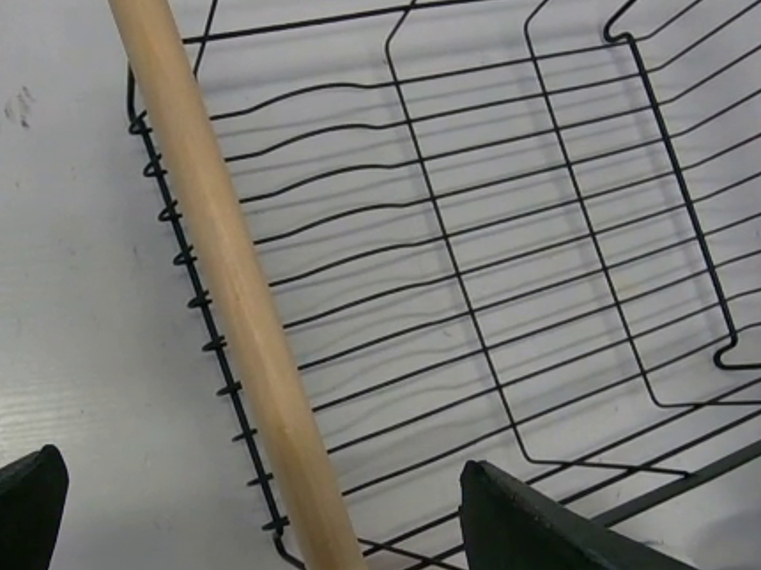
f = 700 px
Query: For someone facing the lens head-on, which arm, right or left, could reach the wooden handle without crossing their body?
Result: Right
Query: To keep a napkin apart from the wooden handle, which side of the photo, right or left, should it be placed on?
Result: Right
